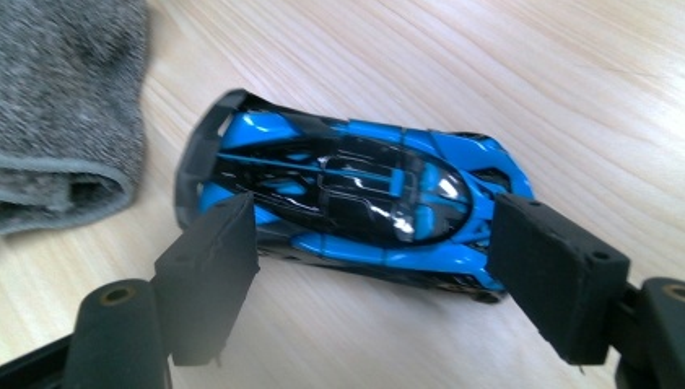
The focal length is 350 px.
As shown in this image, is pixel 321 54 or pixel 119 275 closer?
pixel 119 275

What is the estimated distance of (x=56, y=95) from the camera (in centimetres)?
16.3

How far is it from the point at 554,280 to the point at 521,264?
11mm

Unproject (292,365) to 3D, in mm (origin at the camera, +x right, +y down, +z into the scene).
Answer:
(-21, 71, 146)

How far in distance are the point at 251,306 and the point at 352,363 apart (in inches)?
1.95

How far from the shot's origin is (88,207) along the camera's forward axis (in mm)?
172

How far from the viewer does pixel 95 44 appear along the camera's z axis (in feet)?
0.610

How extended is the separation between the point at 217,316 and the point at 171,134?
0.148 meters

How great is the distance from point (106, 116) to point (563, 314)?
20.6 centimetres

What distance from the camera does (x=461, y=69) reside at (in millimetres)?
195

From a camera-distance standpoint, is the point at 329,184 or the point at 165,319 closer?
the point at 165,319

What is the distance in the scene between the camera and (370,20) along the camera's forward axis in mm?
213

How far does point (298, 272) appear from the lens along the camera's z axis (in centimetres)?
15.9

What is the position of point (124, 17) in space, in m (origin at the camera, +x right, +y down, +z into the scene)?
(-0.123, -0.100, 0.197)

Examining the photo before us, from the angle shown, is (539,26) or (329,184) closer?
(329,184)

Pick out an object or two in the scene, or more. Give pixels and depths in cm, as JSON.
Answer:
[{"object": "grey sock", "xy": [67, 103], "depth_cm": 16.6}, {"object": "toy car", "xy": [357, 201], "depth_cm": 13.4}]

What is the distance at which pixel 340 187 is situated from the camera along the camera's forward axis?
0.446 ft

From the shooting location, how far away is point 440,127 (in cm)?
18.2
